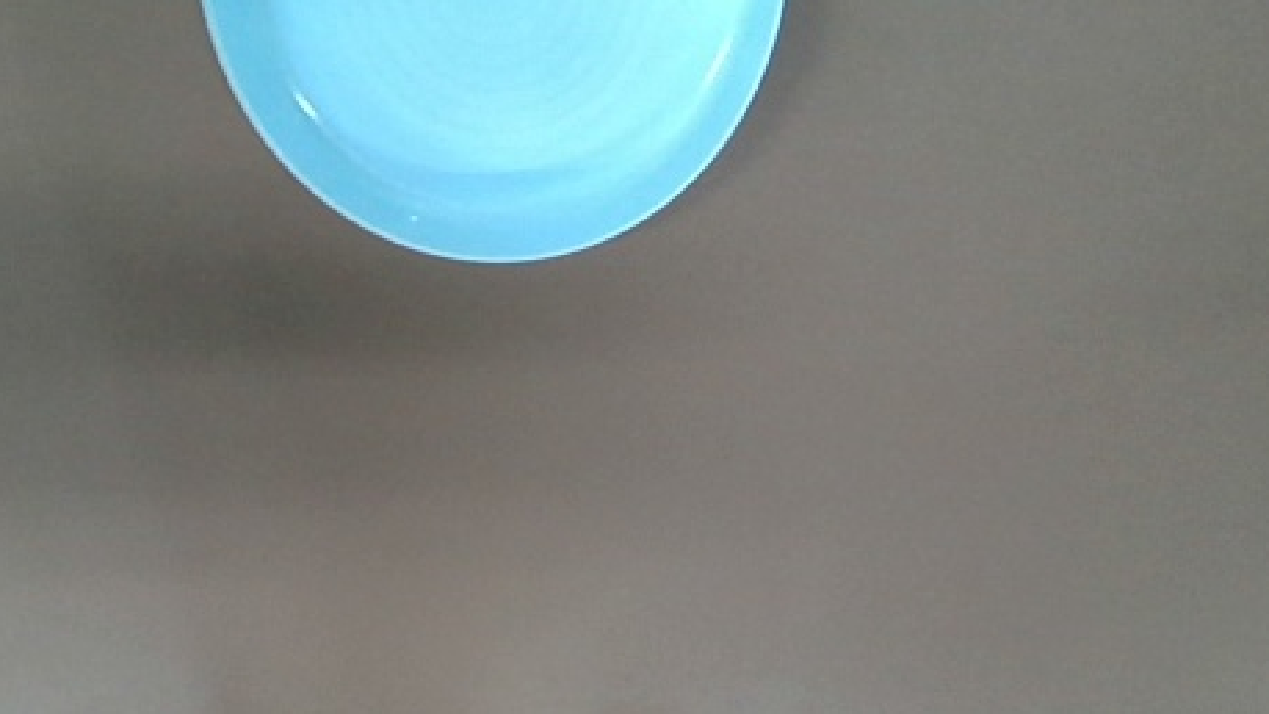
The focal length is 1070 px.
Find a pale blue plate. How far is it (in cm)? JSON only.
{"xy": [499, 45], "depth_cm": 35.9}
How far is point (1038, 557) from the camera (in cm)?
46.1
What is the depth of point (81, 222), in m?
0.403
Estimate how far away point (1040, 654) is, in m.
0.490
